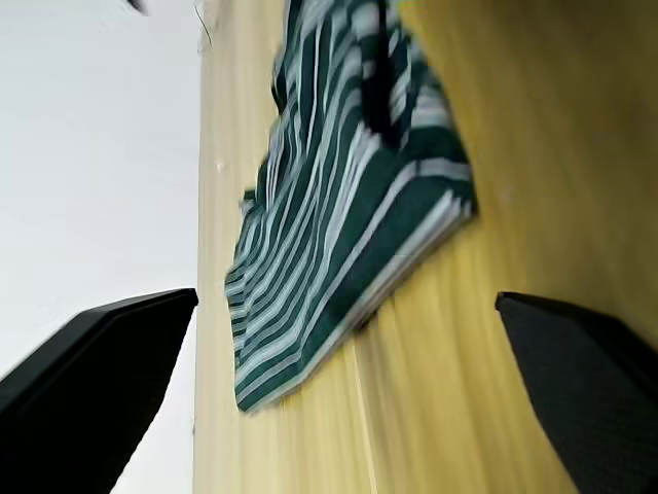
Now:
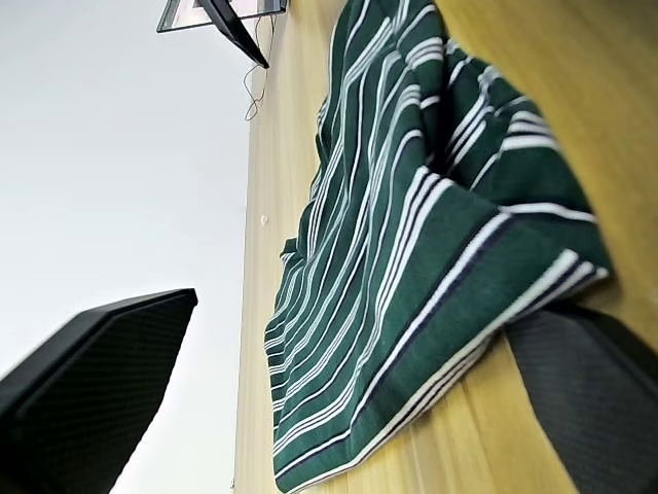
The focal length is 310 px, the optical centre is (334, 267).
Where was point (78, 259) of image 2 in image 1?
[47, 204]
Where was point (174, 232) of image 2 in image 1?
[147, 178]
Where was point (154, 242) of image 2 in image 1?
[127, 188]
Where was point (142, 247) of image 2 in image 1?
[114, 193]
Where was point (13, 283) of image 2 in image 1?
out of view
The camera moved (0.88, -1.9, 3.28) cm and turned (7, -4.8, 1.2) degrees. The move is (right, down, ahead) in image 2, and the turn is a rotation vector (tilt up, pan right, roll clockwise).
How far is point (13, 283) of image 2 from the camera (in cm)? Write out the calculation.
Same point in image 1: out of view, so can't triangulate
Depth: about 63.2 cm
